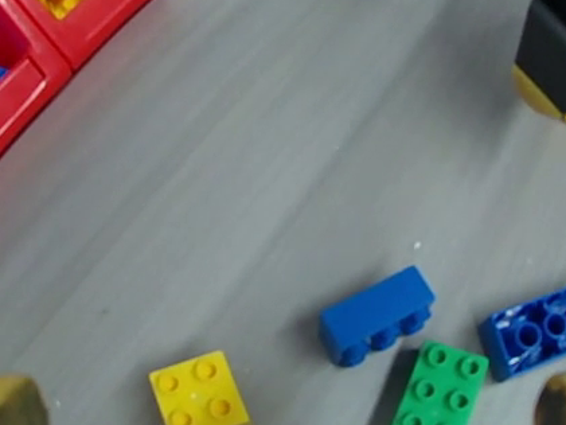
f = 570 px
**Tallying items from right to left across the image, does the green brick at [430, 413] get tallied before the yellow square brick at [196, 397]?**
yes

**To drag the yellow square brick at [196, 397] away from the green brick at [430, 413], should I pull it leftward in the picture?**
yes

